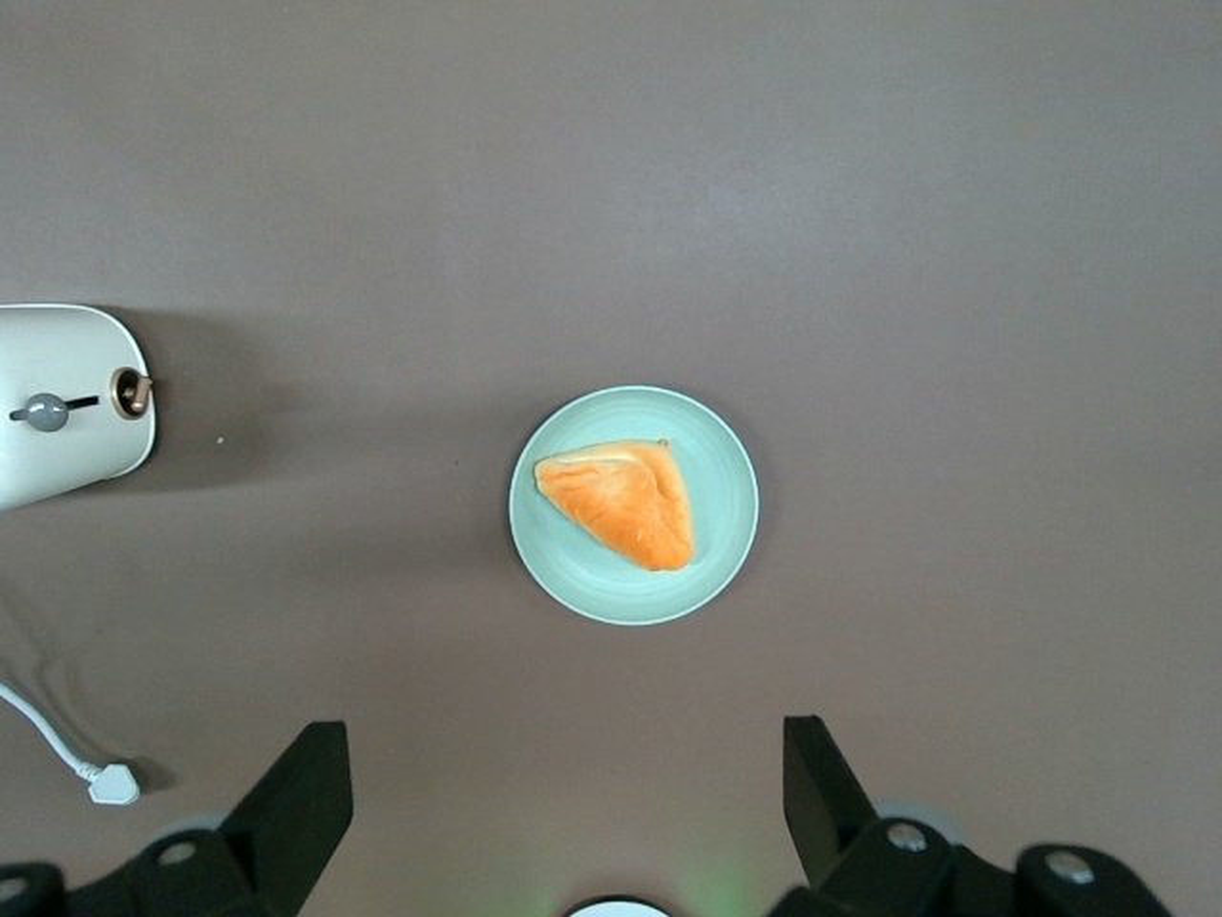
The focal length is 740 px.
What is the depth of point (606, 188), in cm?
56.1
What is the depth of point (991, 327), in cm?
58.6
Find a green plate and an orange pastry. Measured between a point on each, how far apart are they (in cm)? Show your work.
Green plate: at (583, 574), depth ≈ 61.5 cm
Orange pastry: at (621, 491), depth ≈ 56.8 cm
Offset in the image plane ≈ 7.7 cm
Depth offset = 61.5 − 56.8 = 4.7 cm
Total distance = √(offset in the image plane² + depth offset²) = √(7.7² + 4.7²) = 9.0 cm
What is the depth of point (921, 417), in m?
0.601
